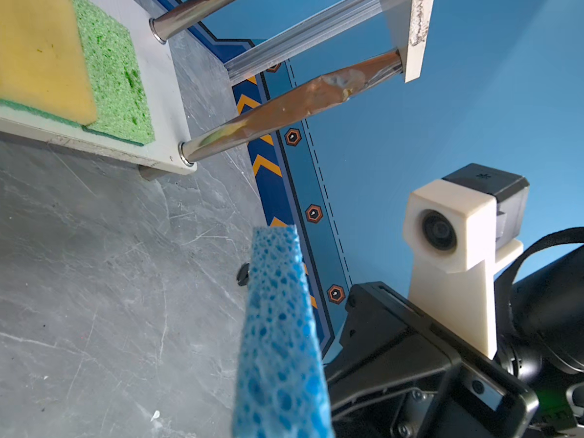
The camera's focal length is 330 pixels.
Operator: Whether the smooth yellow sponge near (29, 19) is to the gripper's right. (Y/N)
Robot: N
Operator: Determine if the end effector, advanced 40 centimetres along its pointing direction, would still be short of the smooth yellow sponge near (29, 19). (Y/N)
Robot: N
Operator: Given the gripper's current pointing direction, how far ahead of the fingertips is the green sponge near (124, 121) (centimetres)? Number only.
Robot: 24
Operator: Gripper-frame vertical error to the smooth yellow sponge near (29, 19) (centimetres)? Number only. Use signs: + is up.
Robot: 10
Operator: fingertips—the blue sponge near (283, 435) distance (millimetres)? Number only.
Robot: 40
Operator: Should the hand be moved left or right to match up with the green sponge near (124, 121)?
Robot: left
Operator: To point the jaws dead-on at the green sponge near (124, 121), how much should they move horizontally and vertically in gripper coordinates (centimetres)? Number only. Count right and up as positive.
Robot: -14, 3
